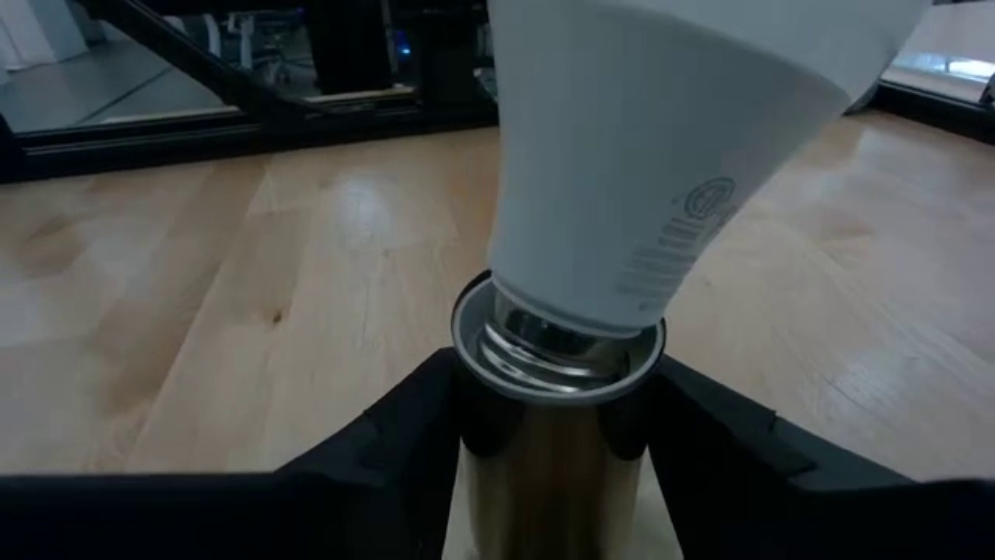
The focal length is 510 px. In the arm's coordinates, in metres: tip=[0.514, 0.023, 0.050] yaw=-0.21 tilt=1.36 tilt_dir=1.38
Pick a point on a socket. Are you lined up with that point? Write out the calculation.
Socket: pixel (554, 451)
Spot straight below the gripper: (550, 528)
Error right in the image ~ -0.002 m
Error up in the image ~ -0.026 m (measured parallel to the ground, though from here the point appears above the landing spot)
Image right, in the arm's axes = (cos(yaw), sin(yaw)) = (cos(-0.21), sin(-0.21)) = (0.978, -0.208)
Image up, in the arm's axes = (-sin(yaw), cos(yaw)) = (0.208, 0.978)
Move = error right * image right + error up * image up = -0.002 * (0.978, -0.208) + (-0.026) * (0.208, 0.978) = (-0.007, -0.025) m
New position = tip + move = (0.514, 0.023) + (-0.007, -0.025) = (0.507, -0.002) m
Length of the move = sqrt((-0.007)**2 + (-0.025)**2) = 0.026 m
Lined up (within 0.02 m)? 0.026 >= 0.02, so no
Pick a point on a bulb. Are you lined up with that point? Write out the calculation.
Bulb: pixel (683, 140)
Spot straight below the gripper: (550, 528)
Error right in the image ~ 0.014 m
Error up in the image ~ -0.024 m (measured parallel to the ground, though from here the point appears above the landing spot)
Image right, in the arm's axes = (cos(yaw), sin(yaw)) = (cos(-0.21), sin(-0.21)) = (0.978, -0.208)
Image up, in the arm's axes = (-sin(yaw), cos(yaw)) = (0.208, 0.978)
Move = error right * image right + error up * image up = 0.014 * (0.978, -0.208) + (-0.024) * (0.208, 0.978) = (0.009, -0.026) m
New position = tip + move = (0.514, 0.023) + (0.009, -0.026) = (0.523, -0.003) m
Length of the move = sqrt(0.009**2 + (-0.026)**2) = 0.028 m
Lined up (within 0.02 m)? 0.028 >= 0.02, so no
